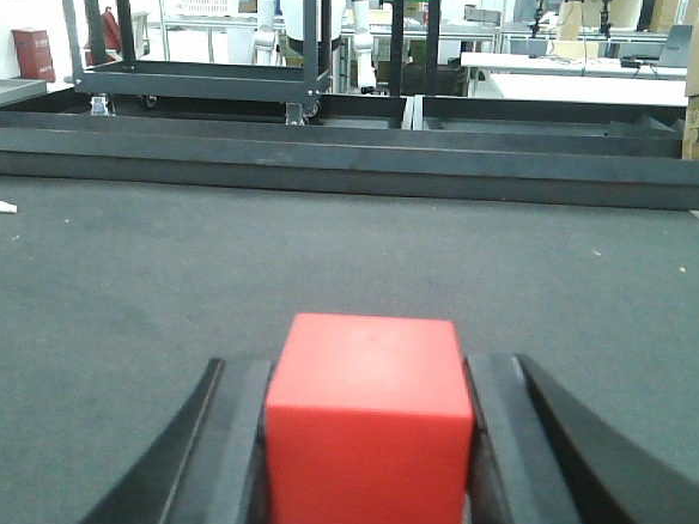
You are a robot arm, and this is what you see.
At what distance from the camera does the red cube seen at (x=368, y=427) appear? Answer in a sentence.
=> The red cube seen at (x=368, y=427) lies at roughly 3.8 inches from the camera.
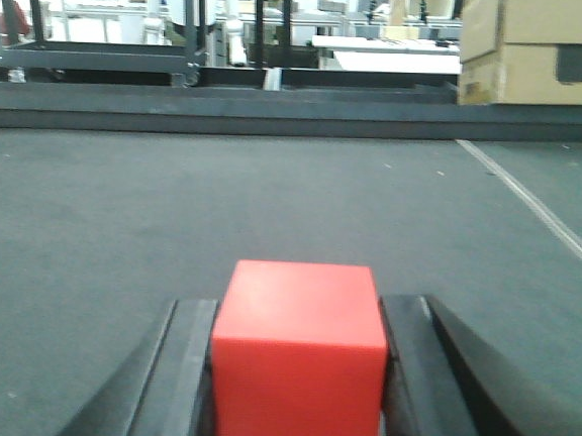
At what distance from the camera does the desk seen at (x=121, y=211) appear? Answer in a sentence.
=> The desk seen at (x=121, y=211) lies at roughly 28.2 inches from the camera.
